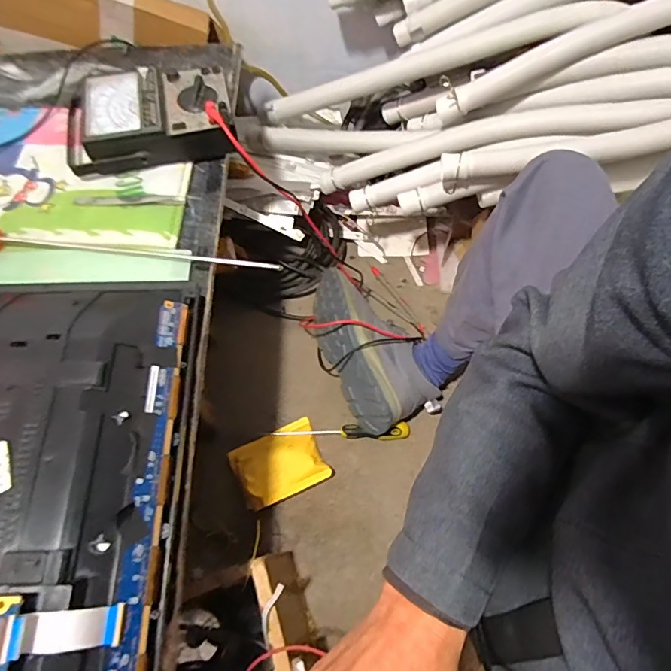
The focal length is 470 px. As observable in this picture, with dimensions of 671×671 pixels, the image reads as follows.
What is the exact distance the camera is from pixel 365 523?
0.654m

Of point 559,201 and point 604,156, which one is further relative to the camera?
point 604,156

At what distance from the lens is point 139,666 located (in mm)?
336

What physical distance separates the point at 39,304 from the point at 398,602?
40.1 centimetres

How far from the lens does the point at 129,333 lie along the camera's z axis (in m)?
0.420

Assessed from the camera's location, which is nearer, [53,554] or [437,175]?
[53,554]

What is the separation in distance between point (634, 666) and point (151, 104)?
0.617 meters

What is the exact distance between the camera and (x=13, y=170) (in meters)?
0.542

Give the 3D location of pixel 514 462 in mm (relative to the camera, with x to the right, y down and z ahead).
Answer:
(119, 84, 312)

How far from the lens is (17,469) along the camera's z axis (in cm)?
36.1

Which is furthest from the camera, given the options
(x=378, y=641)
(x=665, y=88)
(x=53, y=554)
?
(x=665, y=88)

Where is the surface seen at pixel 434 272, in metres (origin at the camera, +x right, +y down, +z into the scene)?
(0.170, -0.108, 0.805)

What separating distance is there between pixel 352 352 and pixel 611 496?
1.347 feet

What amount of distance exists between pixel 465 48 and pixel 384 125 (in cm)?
16.2

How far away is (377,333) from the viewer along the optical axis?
68.3cm

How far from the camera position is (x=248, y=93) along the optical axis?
2.651ft

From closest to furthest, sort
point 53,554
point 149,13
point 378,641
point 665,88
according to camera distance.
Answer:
point 378,641
point 53,554
point 665,88
point 149,13

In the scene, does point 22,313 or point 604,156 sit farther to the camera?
point 604,156

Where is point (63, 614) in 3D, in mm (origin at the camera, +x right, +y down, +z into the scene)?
(-186, 191, 322)

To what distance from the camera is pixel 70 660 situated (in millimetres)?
312

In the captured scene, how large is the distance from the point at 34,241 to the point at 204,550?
0.451 metres

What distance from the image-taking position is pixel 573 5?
0.559 meters

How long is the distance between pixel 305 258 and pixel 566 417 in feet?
1.817
